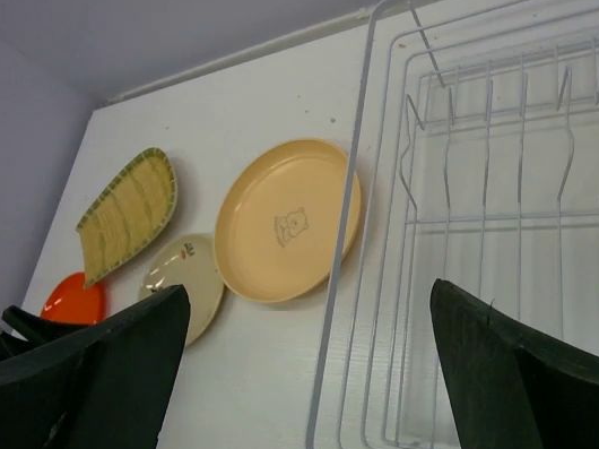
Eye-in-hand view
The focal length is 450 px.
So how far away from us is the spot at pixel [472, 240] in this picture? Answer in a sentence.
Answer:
I'd say 39.8 cm.
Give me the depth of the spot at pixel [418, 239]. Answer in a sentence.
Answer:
Its depth is about 42.8 cm.
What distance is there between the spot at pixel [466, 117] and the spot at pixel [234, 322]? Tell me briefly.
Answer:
roughly 33.8 cm
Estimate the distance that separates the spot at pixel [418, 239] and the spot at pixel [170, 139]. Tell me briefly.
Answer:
approx 47.2 cm
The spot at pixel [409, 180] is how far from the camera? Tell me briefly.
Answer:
Somewhere near 45.7 cm.
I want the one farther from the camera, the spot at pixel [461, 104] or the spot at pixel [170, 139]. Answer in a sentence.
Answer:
The spot at pixel [170, 139] sits farther back.
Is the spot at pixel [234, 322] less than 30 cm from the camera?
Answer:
Nope
